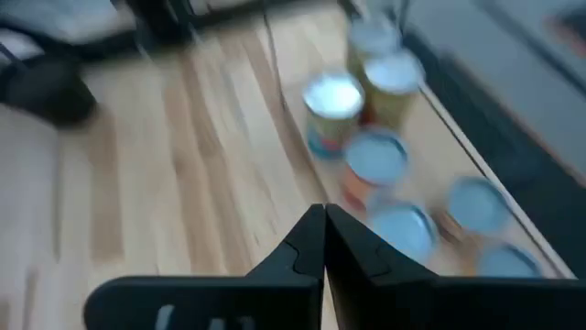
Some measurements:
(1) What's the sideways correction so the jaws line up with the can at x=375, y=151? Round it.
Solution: Right by 3 inches.
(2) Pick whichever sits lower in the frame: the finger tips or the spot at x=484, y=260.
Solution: The spot at x=484, y=260.
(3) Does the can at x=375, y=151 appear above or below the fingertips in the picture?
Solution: Above.
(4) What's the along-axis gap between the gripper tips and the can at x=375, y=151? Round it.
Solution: 8 inches.
